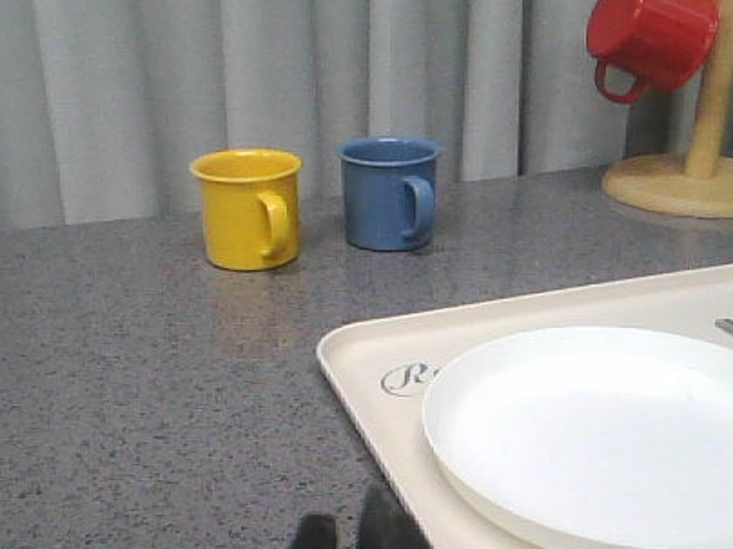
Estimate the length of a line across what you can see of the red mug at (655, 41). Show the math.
Real size ≈ 9.1 cm
Endpoints: (586, 41), (712, 41)
Size in pixels = 712 - 586 = 126 px
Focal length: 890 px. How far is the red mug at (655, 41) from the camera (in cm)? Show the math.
Distance = focal length * real size / size in pixels = 890 * 9.1 / 126 = 64.3 cm
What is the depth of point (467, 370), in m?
0.451
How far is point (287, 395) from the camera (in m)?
0.467
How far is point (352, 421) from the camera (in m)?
0.428
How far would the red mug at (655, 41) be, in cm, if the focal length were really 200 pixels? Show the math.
Distance = focal length * real size / size in pixels = 200 * 9.1 / 126 = 14.4 cm
